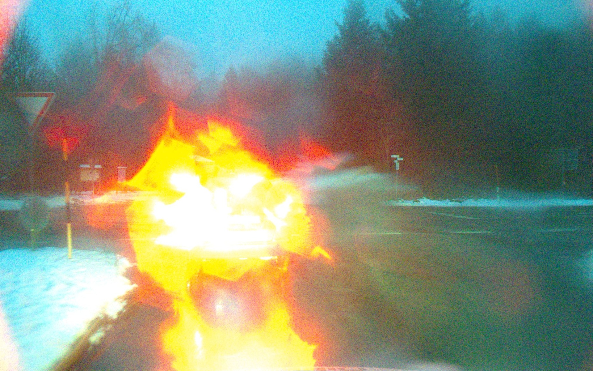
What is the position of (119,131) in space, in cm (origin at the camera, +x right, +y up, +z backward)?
(-1506, 406, -4141)

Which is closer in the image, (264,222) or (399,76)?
(264,222)

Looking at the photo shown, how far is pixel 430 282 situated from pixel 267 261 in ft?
8.43

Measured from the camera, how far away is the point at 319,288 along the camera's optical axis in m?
7.01

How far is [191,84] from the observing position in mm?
47884

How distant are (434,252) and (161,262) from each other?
17.8 feet

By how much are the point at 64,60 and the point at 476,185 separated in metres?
30.2

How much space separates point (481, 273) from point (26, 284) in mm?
6710

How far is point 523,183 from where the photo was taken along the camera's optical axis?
4133 cm

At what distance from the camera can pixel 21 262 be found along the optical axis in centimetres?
779

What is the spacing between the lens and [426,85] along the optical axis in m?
42.4

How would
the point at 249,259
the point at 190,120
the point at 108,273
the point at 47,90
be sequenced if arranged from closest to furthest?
the point at 108,273
the point at 249,259
the point at 47,90
the point at 190,120

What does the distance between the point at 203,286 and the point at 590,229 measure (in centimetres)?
1304

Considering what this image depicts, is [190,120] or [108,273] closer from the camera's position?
[108,273]

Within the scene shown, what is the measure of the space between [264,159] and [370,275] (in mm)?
2432

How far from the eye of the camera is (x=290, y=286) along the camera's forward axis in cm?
730

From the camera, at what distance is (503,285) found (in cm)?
727

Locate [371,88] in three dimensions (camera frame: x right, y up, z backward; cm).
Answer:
(628, 798, -4458)

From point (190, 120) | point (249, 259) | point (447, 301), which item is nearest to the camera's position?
point (447, 301)

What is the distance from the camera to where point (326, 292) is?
22.1ft

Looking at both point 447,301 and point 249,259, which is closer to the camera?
point 447,301

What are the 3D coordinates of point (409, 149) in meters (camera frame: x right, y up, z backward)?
(9.05, 2.66, -41.76)

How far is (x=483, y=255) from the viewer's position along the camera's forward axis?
10.2 m
